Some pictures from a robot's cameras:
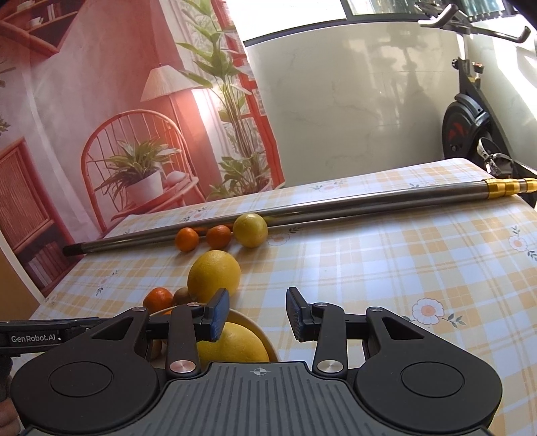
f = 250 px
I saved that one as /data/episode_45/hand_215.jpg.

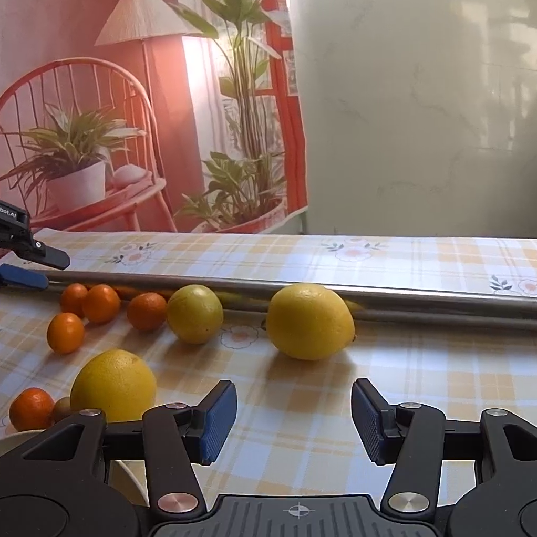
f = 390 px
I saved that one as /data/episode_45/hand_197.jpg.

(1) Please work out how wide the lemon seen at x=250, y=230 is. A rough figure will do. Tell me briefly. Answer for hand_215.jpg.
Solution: Around 5 cm across.
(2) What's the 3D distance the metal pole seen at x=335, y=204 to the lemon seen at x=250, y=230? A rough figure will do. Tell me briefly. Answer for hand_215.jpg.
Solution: It comes to 12 cm.
